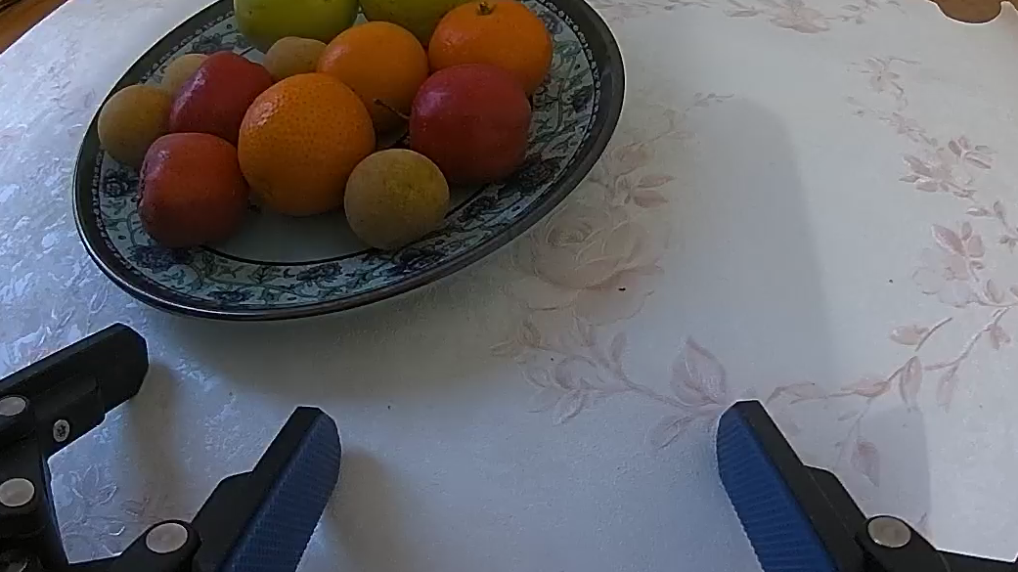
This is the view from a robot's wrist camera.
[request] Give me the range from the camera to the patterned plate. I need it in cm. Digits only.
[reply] 14.1
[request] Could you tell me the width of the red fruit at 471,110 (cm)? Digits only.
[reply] 3.0
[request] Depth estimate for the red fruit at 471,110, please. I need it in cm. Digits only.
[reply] 14.2
